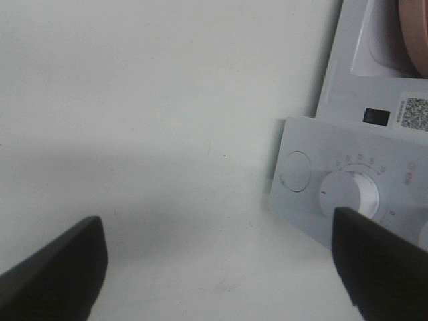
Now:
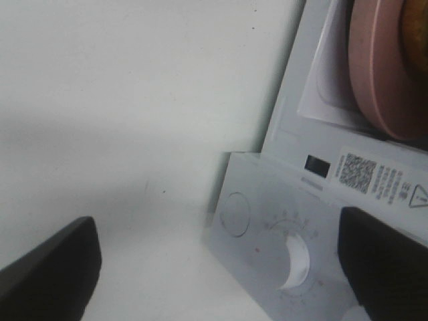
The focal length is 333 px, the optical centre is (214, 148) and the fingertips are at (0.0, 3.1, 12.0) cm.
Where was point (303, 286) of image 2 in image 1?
[374, 219]
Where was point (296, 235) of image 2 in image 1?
[363, 174]
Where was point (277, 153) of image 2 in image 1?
[333, 113]
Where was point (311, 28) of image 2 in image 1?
out of view
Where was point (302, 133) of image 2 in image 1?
[357, 90]
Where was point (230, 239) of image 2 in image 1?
[292, 195]
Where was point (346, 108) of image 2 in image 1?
[398, 68]
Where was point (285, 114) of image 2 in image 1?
[338, 76]
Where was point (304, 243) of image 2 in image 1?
[372, 179]
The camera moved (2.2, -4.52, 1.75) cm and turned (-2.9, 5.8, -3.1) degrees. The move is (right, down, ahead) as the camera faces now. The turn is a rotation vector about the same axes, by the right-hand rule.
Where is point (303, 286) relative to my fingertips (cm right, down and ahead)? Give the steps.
Match in image 1: (374, 219)
Lens distortion: small
Corrected for the turn = (374, 219) rotated by (2.9, -5.8, 3.1) degrees = (330, 206)
Disparity in y = 206 - 286 = -80 px
Pixels from centre = 206 - 148 = 58 px
Depth = (focal length * move down - pixels from centre * move ahead) / disparity = (333 * (-4.52) - 58 * 1.75) / (-80) = (-1505.16 - 101.5) / (-80) = -1606.66 / (-80) = 20.1 cm
Right of the camera = (x - centre x) * depth / focal length = (303 - 214) * 20.1 / 333 = 5.4 cm
Down from the camera = (y - centre y) * depth / focal length = (286 - 148) * 20.1 / 333 = 8.3 cm
Offset = (right, down, depth) - fingertips = (5.4, 8.3, 20.1) - (0.0, 3.1, 12.0) = (5.4, 5.2, 8.1) cm
Between the fingers? no
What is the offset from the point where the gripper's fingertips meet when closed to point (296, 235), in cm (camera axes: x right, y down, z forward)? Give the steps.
Match in image 1: (363, 174)
Lens distortion: small
Corrected for the turn = (363, 174) rotated by (2.9, -5.8, 3.1) degrees = (323, 163)
Disparity in y = 163 - 235 = -72 px
Pixels from centre = 163 - 148 = 15 px
Depth = (focal length * move down - pixels from centre * move ahead) / disparity = (333 * (-4.52) - 15 * 1.75) / (-72) = (-1505.16 - 26.25) / (-72) = -1531.41 / (-72) = 21.3 cm
Right of the camera = (x - centre x) * depth / focal length = (296 - 214) * 21.3 / 333 = 5.2 cm
Down from the camera = (y - centre y) * depth / focal length = (235 - 148) * 21.3 / 333 = 5.6 cm
Offset = (right, down, depth) - fingertips = (5.2, 5.6, 21.3) - (0.0, 3.1, 12.0) = (5.2, 2.5, 9.3) cm
Between the fingers? no
